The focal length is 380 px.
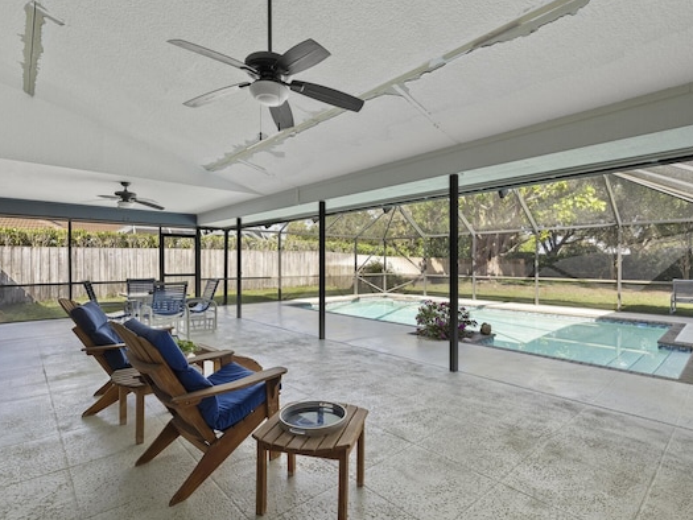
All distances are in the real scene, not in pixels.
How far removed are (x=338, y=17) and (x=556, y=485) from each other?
3.26m

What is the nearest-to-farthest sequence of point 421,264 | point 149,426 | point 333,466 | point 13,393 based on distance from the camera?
point 333,466
point 149,426
point 13,393
point 421,264

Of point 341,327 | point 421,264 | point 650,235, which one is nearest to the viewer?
point 341,327

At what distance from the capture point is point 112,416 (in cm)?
314

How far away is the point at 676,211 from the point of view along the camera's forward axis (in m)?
8.02

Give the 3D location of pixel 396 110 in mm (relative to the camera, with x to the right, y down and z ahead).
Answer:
(489, -1436, 3695)

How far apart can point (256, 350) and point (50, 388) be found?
222 centimetres

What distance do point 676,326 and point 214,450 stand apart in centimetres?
836

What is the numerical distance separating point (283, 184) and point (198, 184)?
1.33 m

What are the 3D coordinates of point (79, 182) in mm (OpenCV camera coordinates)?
(-4194, -1216, 6274)

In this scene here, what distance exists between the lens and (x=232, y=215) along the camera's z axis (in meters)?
8.73

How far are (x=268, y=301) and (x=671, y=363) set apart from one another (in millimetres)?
9538

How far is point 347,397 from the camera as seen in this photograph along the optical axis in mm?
3415

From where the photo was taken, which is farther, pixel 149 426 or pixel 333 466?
pixel 149 426

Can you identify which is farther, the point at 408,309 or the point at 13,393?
the point at 408,309

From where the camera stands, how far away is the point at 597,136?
10.3 ft

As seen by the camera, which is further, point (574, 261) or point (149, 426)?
point (574, 261)

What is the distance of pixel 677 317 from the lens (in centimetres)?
800

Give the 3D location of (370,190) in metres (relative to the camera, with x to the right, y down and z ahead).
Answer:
(0.34, -0.96, 5.33)

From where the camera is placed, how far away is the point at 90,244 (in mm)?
9359

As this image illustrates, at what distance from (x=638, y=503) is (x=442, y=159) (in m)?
3.45

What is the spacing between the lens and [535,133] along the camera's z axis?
11.6ft

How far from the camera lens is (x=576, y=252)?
949cm
